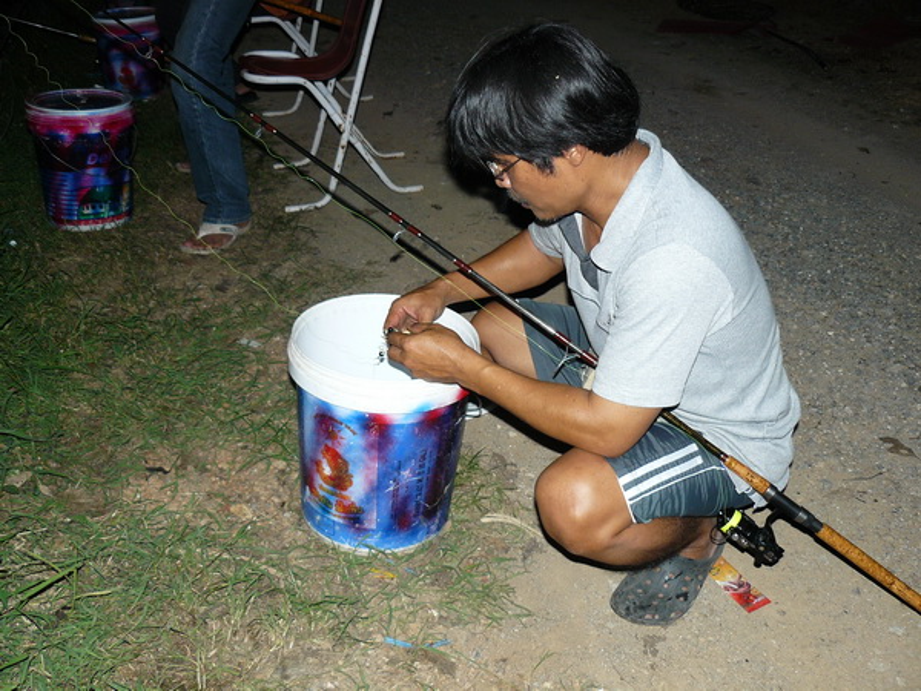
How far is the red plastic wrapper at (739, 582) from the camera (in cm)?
228.3
